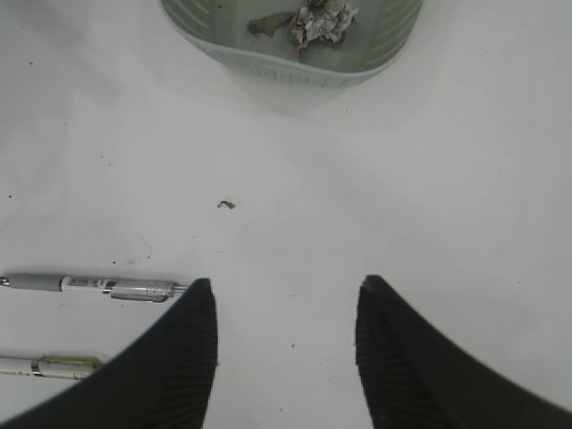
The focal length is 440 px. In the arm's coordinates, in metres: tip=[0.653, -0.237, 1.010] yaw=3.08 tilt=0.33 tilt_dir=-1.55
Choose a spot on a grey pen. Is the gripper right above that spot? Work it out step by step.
Grey pen: pixel (90, 286)
Going straight down, the gripper lands at: (286, 203)
Error right in the picture: about -0.147 m
Error up in the picture: about -0.061 m
Picture right, in the arm's axes = (cos(yaw), sin(yaw)) = (cos(3.08), sin(3.08)) = (-0.998, 0.062)
Picture up, in the arm's axes = (-sin(yaw), cos(yaw)) = (-0.062, -0.998)
Move = error right * picture right + error up * picture up = -0.147 * (-0.998, 0.062) + (-0.061) * (-0.062, -0.998) = (0.150, 0.052) m
Target = tip + move = (0.653, -0.237) + (0.150, 0.052) = (0.803, -0.185) m
Length of the move = sqrt(0.150^2 + 0.052^2) = 0.159 m
Lined up (within 0.02 m)? 0.159 >= 0.02, so no
